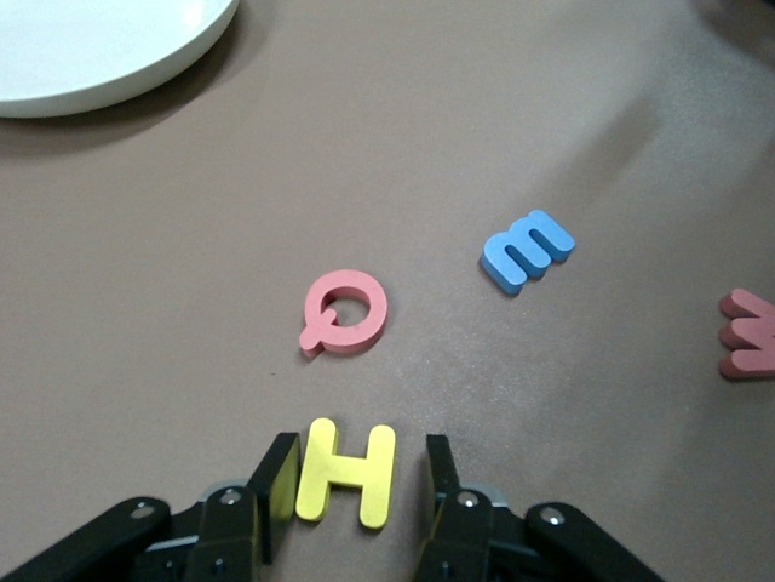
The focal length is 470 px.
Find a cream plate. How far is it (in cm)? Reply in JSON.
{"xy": [74, 55], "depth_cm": 25.7}
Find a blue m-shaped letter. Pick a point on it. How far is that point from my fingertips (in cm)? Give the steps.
Where the fingertips would meet: pixel (361, 473), depth ≈ 16.4 cm
Blue m-shaped letter: pixel (521, 254), depth ≈ 19.1 cm
Ahead = object depth - fingertip depth = 19.1 - 16.4 = 2.7 cm
Right of the fingertips ≈ 6.3 cm
Down from the fingertips ≈ -7.9 cm
Total distance = √(ahead² + right² + down²) = √(2.7² + 6.3² + (-7.9)²) = 10.5 cm
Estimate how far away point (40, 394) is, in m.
0.170
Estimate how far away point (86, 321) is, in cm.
18.4
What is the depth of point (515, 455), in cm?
16.1
